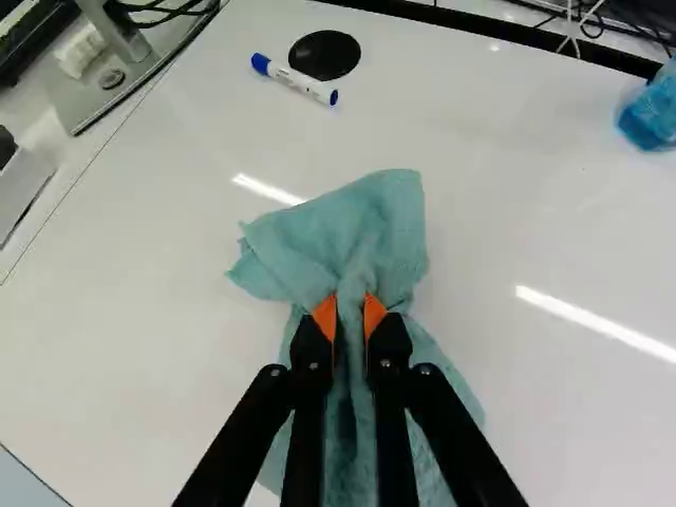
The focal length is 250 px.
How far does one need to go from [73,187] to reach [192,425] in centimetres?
29.5

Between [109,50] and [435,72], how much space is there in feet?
1.746

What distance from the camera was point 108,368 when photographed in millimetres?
213

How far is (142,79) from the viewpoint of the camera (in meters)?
0.382

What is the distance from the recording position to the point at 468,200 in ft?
0.783

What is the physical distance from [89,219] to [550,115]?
50.2 centimetres

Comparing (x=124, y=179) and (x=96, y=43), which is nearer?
(x=124, y=179)

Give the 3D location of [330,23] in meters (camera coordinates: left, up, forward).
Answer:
(0.021, 0.319, 0.329)

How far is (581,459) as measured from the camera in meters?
0.171

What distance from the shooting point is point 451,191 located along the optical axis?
242 millimetres

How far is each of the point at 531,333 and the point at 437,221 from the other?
120 millimetres

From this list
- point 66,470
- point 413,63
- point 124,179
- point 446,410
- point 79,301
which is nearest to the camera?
point 446,410

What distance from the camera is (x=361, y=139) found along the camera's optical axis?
0.880 feet

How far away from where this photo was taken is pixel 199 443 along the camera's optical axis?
191 millimetres

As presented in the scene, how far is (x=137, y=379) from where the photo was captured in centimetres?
20.8

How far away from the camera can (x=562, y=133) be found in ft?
0.830

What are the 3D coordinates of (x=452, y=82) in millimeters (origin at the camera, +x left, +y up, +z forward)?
(-122, 205, 283)

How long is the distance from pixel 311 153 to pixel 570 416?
31.9 cm

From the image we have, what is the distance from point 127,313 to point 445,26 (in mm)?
483

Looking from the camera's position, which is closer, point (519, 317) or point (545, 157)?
point (519, 317)

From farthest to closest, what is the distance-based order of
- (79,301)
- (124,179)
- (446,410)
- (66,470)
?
(124,179) > (79,301) > (66,470) > (446,410)

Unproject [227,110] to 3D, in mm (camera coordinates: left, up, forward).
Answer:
(139, 180, 295)

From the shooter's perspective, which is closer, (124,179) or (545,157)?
(545,157)
